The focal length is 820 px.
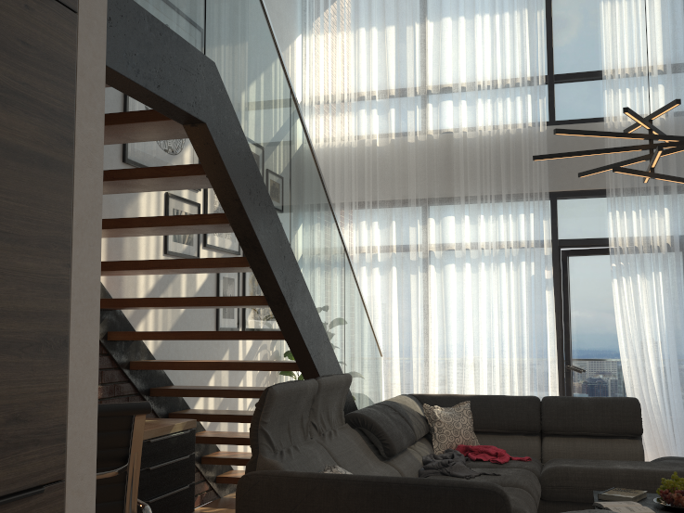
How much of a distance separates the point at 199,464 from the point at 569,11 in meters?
5.29

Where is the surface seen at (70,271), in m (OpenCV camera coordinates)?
(-0.66, 0.04, 1.99)

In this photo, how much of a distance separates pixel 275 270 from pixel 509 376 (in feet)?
13.1

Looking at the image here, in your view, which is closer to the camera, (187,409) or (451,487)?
(451,487)

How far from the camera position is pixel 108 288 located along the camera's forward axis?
4.66 metres

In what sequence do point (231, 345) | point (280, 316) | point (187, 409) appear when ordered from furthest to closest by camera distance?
point (231, 345)
point (187, 409)
point (280, 316)

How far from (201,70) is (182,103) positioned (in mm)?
235

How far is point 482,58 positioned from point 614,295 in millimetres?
2466

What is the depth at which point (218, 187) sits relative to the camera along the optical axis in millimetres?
3429

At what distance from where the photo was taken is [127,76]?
2594 millimetres

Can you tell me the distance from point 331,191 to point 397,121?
0.90 meters

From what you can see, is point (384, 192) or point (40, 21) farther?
point (384, 192)

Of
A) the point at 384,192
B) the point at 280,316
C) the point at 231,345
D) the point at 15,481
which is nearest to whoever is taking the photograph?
the point at 15,481

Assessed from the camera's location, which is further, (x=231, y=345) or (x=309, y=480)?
(x=231, y=345)

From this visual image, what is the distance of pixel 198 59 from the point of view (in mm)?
3106

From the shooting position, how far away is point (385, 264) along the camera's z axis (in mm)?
7688

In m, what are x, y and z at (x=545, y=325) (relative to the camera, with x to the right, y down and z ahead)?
(1.81, 0.61, 7.40)

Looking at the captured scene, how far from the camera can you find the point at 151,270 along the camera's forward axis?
13.3 feet

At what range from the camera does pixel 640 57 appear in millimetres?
7357

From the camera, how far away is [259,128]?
3834mm

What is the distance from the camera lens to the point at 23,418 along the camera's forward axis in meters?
1.80

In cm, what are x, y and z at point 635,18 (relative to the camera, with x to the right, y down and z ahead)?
(257, -209, 729)

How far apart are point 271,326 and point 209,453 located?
1.55m
